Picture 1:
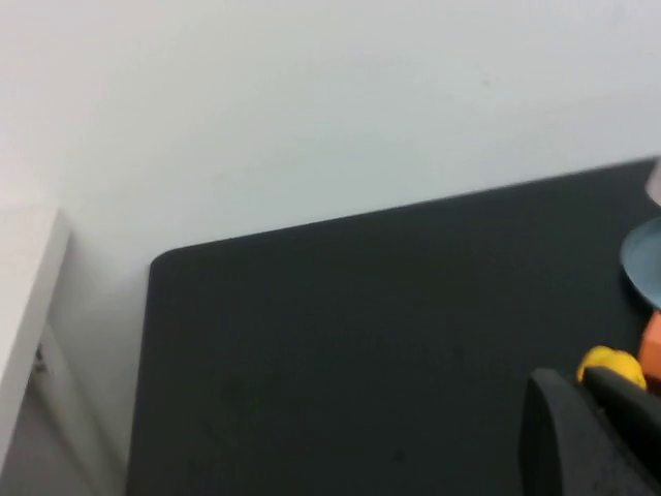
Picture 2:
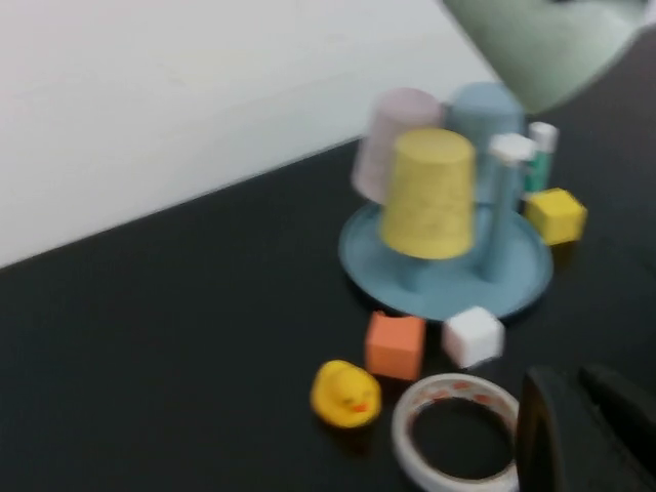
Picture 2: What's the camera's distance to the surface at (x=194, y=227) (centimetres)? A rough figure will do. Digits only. 63
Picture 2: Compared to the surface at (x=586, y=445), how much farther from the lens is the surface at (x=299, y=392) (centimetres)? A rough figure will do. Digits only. 38
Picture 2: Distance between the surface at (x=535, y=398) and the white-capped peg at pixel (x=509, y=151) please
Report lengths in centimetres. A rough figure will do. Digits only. 40
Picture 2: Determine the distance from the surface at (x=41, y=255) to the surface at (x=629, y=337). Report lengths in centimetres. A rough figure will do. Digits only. 53
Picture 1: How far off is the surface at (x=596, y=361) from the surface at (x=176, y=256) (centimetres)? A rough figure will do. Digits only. 42
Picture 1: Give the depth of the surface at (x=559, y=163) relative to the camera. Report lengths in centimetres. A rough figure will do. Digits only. 76
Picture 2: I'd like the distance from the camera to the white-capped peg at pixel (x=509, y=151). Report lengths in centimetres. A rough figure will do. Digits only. 48
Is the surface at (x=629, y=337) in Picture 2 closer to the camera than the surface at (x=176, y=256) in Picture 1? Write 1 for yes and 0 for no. 1
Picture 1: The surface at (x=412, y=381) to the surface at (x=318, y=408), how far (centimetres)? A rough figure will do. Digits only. 8
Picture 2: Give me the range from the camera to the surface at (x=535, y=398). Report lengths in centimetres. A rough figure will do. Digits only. 11
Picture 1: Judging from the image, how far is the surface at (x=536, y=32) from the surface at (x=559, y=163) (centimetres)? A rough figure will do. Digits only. 17
